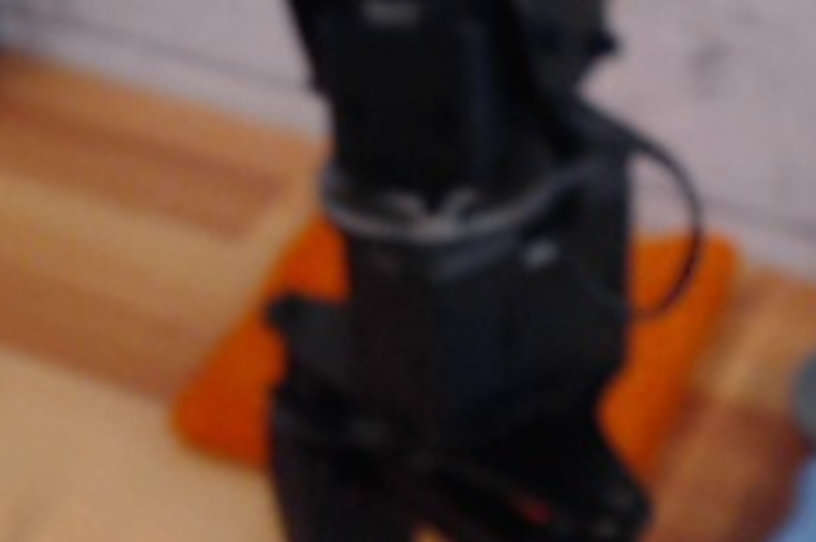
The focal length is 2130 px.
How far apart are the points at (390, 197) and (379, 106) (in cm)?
1.6
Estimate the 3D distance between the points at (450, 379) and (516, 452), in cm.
1.8
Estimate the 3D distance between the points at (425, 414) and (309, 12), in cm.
7.2
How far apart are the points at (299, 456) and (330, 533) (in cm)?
2.1
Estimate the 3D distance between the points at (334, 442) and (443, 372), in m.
0.053
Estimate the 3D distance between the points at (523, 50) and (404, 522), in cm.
12.7
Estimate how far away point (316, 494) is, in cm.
41.8
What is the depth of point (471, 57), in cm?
33.4
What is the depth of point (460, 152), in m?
0.344
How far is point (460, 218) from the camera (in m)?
0.346
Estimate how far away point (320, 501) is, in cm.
41.9
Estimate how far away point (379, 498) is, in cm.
42.9
